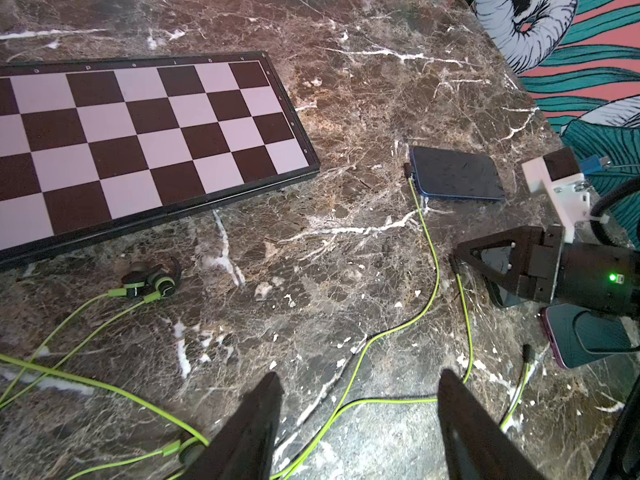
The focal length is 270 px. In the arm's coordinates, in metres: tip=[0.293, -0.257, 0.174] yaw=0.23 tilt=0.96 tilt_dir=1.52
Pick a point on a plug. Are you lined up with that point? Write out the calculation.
Plug: pixel (455, 263)
Where the gripper would land if lowered straight down: (288, 374)
Offset right in the picture ~ 0.190 m
Offset up in the picture ~ 0.114 m
Picture right, in the arm's axes = (cos(yaw), sin(yaw)) = (cos(0.23), sin(0.23)) = (0.974, 0.228)
Picture up, in the arm's axes = (-sin(yaw), cos(yaw)) = (-0.228, 0.974)
Move = offset right * picture right + offset up * picture up = 0.190 * (0.974, 0.228) + 0.114 * (-0.228, 0.974) = (0.159, 0.154) m
Goal = tip + move = (0.293, -0.257) + (0.159, 0.154) = (0.452, -0.103) m
Distance to move = sqrt(0.159**2 + 0.154**2) = 0.221 m
Lined up (within 0.02 m)? 0.221 >= 0.02, so no
